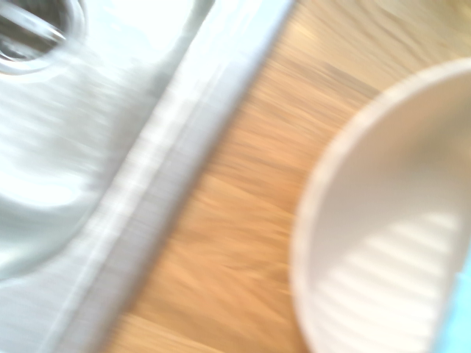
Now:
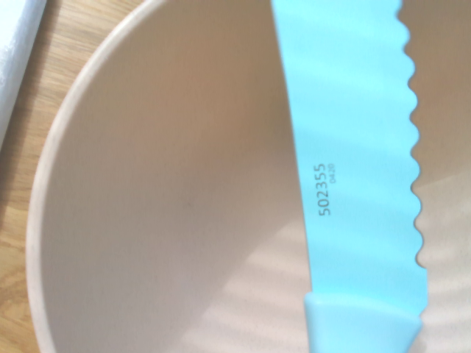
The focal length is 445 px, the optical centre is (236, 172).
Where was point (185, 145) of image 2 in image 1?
[364, 159]
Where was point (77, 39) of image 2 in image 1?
[282, 63]
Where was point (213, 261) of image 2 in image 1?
[351, 241]
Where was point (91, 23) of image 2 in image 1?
[294, 53]
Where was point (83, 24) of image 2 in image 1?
[288, 53]
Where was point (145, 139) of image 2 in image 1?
[355, 154]
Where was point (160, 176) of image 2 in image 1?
[346, 178]
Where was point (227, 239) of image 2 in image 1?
[363, 227]
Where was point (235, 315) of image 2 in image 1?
[358, 282]
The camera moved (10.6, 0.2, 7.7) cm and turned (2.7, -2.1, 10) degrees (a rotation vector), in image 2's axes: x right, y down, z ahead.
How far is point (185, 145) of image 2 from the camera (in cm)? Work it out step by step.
In image 1: (364, 159)
Lens distortion: small
Corrected for the turn = (364, 159) rotated by (-2.7, 2.1, -10) degrees = (379, 156)
Parallax in x = 379 - 185 = 194 px
Pixels from centre = 379 - 236 = 143 px
Depth = (focal length * move right - pixels from centre * move ahead) / parallax = (445 * 10.6 - 143 * 7.7) / 194 = (4717 - 1101.1) / 194 = 3615.9 / 194 = 18.6 cm
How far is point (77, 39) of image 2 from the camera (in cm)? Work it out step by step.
In image 1: (282, 63)
Lens distortion: small
Corrected for the turn = (282, 63) rotated by (-2.7, 2.1, -10) degrees = (280, 77)
Parallax in x = 280 - 77 = 203 px
Pixels from centre = 280 - 236 = 44 px
Depth = (focal length * move right - pixels from centre * move ahead) / parallax = (445 * 10.6 - 44 * 7.7) / 203 = (4717 - 338.8) / 203 = 4378.2 / 203 = 21.6 cm
